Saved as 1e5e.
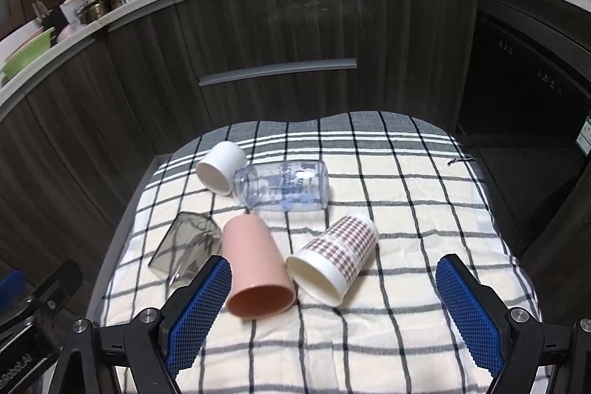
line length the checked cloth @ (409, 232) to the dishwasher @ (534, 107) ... 49.3 centimeters
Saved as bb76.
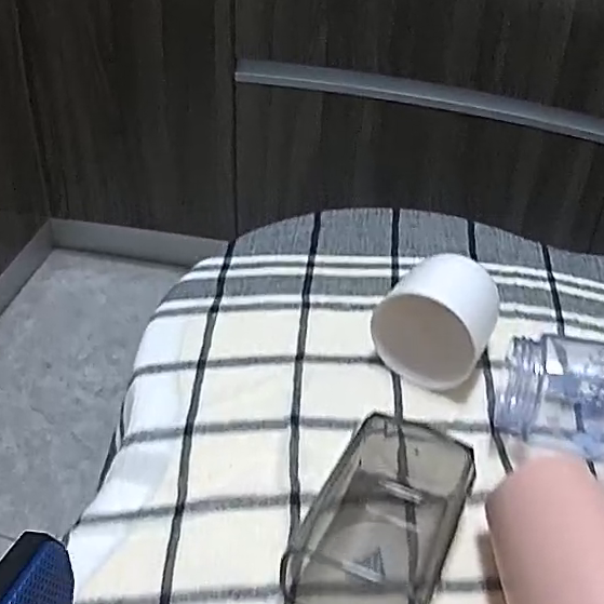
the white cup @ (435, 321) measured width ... 6.7 centimeters
